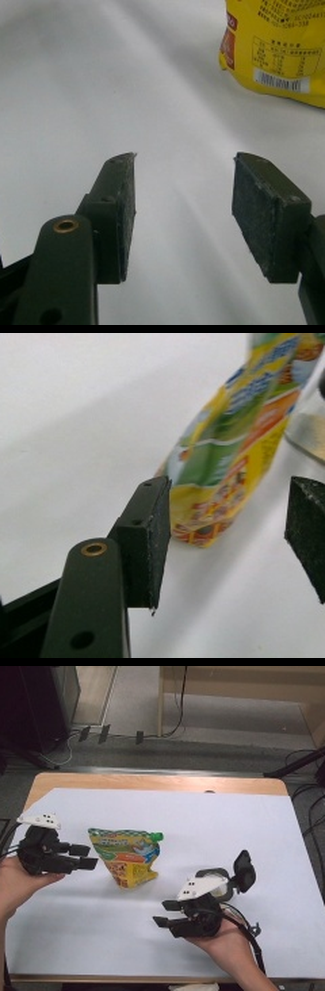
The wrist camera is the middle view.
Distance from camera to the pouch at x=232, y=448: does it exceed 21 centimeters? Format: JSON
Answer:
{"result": false}
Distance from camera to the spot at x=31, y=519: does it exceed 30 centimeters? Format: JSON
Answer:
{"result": false}
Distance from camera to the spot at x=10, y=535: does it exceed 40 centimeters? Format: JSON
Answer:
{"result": false}
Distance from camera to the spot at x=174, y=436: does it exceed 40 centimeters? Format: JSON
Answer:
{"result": false}
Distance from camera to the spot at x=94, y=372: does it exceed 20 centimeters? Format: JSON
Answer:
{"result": true}
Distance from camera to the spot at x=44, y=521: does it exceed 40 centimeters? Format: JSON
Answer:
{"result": false}
